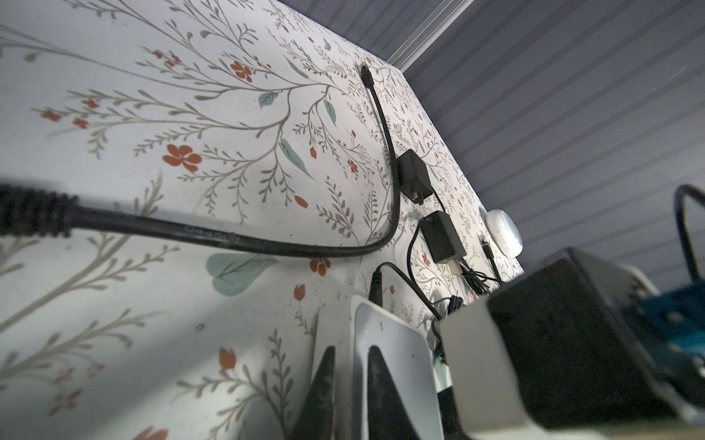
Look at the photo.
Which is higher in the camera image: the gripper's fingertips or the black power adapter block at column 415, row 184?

The black power adapter block at column 415, row 184 is higher in the camera image.

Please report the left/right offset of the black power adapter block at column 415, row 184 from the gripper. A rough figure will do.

Approximately 3 inches right.

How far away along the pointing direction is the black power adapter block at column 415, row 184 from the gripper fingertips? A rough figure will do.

Estimated 8 inches.

